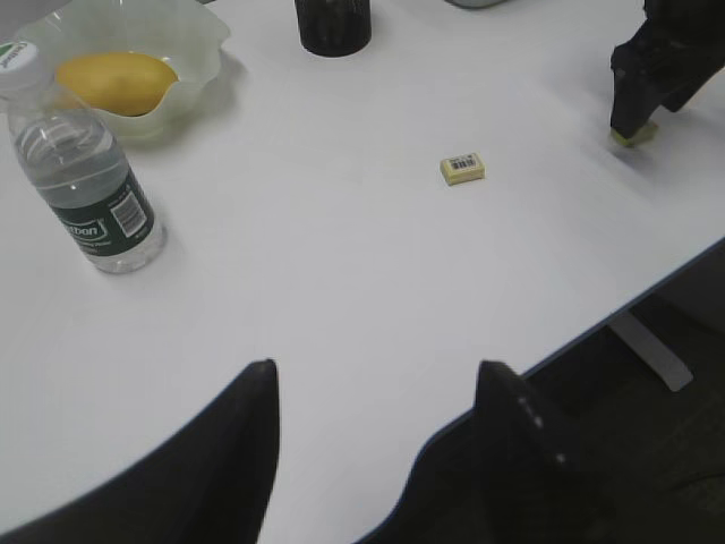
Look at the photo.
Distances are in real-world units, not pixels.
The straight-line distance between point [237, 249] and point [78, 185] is 12.4 cm.
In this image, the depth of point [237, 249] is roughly 43.9 cm.
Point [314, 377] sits 37.0 cm from the camera.
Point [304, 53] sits 60.1 cm from the camera.
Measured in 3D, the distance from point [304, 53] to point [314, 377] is 37.6 cm.
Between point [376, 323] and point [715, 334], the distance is 99.5 cm.
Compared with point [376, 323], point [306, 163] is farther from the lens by 10.4 cm.
